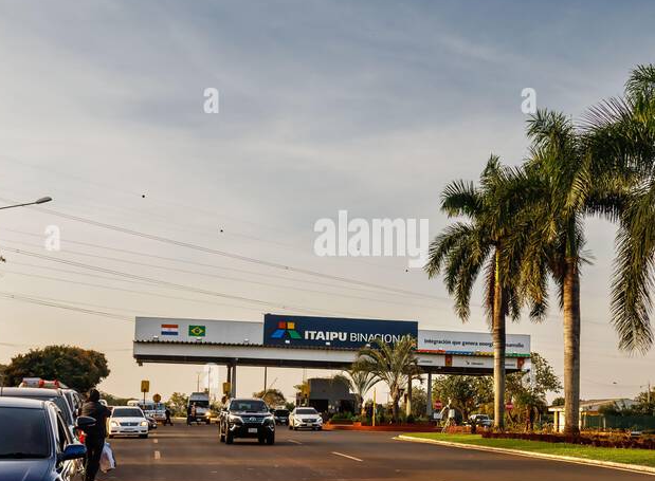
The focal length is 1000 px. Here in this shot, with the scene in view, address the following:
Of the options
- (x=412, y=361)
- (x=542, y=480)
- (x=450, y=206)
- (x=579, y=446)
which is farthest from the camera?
(x=412, y=361)

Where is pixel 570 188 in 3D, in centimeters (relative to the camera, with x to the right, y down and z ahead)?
(726, -154, 2958)

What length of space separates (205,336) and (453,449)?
1509 inches

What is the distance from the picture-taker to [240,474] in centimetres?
2042

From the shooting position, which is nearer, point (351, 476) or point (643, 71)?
point (351, 476)

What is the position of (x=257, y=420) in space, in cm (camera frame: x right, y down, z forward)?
(-246, 638, 3525)

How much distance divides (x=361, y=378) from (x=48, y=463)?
61075mm

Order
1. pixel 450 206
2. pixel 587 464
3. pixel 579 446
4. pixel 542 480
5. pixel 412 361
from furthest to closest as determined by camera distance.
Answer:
1. pixel 412 361
2. pixel 450 206
3. pixel 579 446
4. pixel 587 464
5. pixel 542 480

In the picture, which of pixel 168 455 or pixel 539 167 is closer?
pixel 168 455

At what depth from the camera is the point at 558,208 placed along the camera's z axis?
32224mm

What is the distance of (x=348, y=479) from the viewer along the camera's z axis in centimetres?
1973

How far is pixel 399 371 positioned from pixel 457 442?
24.3 metres

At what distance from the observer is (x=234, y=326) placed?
72589 millimetres

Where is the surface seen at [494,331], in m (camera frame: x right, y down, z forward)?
(7.25, 3.95, 42.83)

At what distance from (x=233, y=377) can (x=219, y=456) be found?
53.1 m

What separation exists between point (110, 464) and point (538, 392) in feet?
189

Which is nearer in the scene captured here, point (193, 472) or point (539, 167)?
point (193, 472)

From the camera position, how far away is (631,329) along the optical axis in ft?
94.4

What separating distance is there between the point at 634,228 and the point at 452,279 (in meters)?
16.4

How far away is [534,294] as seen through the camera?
120ft

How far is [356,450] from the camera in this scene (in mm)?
32040

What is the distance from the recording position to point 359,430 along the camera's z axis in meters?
62.8

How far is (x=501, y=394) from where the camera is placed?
42.0m
